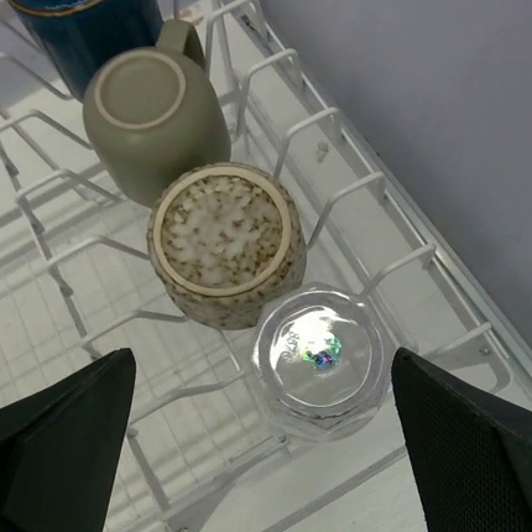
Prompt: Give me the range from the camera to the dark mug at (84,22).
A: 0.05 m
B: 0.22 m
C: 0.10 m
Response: B: 0.22 m

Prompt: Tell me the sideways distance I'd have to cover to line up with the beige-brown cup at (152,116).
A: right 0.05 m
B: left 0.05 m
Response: B: left 0.05 m

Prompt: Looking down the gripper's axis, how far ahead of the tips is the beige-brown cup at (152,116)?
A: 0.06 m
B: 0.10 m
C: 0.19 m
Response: B: 0.10 m

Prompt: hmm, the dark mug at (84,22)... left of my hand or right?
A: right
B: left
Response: B: left

